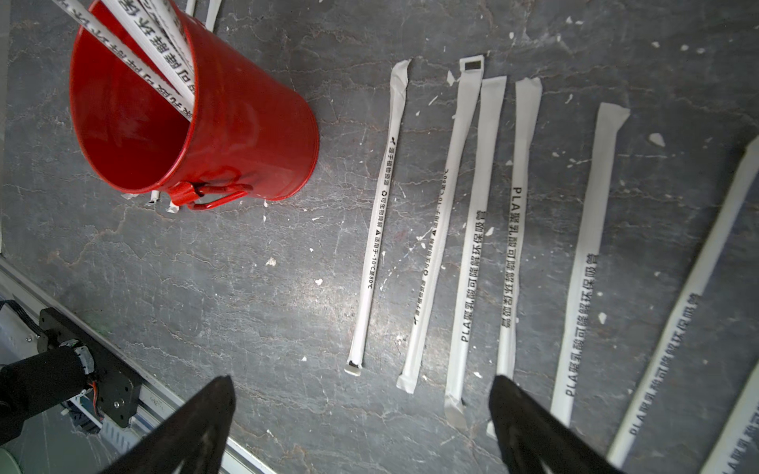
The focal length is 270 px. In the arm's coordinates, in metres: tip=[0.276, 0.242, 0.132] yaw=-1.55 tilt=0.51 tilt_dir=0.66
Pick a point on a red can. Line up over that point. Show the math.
Red can: at (246, 149)
Going straight down, the gripper lands at: (415, 296)
Gap right in the picture ≈ -0.087 m
Gap up in the picture ≈ 0.094 m
Picture right, in the arm's axes = (cos(yaw), sin(yaw)) = (cos(-1.55), sin(-1.55)) = (0.021, -1.000)
Picture up, in the arm's axes = (-sin(yaw), cos(yaw)) = (1.000, 0.021)
Move = gap right × picture right + gap up × picture up = -0.087 × (0.021, -1.000) + 0.094 × (1.000, 0.021) = (0.092, 0.089) m
Goal = tip + move = (0.276, 0.242) + (0.092, 0.089) = (0.368, 0.331) m
Length of the move = √(0.092² + 0.089²) = 0.128 m
Lined up before the move (within 0.02 m)? 0.128 ≥ 0.02, so no
